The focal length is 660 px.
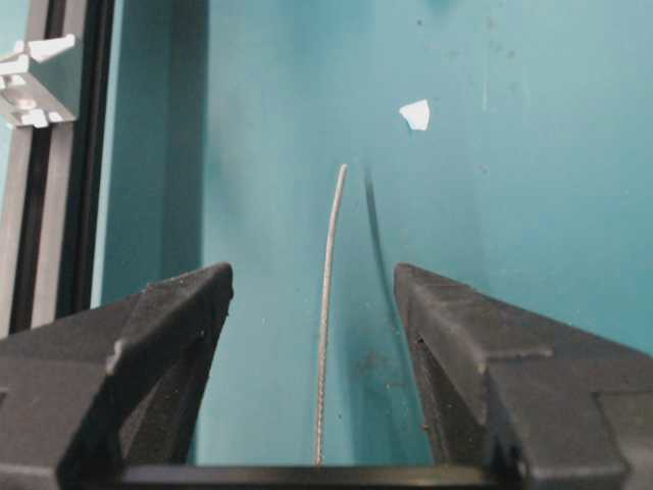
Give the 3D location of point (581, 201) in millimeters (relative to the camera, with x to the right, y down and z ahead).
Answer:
(79, -16, 204)

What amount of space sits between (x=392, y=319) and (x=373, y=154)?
0.055 m

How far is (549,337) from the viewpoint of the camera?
3.58 inches

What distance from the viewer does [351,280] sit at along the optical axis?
20.6 centimetres

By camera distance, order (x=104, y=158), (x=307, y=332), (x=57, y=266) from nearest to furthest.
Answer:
(x=57, y=266), (x=307, y=332), (x=104, y=158)

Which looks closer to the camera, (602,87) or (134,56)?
(602,87)

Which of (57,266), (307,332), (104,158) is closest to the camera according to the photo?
(57,266)

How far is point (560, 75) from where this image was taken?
0.217 meters

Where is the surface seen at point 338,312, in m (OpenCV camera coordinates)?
(0.005, 0.018, 0.203)

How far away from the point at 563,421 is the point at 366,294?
132 millimetres

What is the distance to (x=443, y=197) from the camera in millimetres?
210

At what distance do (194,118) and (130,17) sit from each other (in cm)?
5.2

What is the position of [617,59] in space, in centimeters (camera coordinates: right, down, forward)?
(9.6, -6.4, 21.6)

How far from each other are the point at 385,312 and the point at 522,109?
0.081 meters

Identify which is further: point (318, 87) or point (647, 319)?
point (318, 87)

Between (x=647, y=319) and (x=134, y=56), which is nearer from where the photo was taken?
(x=647, y=319)

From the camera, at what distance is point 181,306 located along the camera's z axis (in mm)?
112

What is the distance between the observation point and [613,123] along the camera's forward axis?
8.27 inches

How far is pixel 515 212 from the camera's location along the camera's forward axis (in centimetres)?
20.5

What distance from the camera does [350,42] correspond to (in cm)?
23.1

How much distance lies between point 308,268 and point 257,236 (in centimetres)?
2.0

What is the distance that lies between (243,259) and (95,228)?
0.046 metres

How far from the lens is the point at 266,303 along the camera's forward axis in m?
0.207
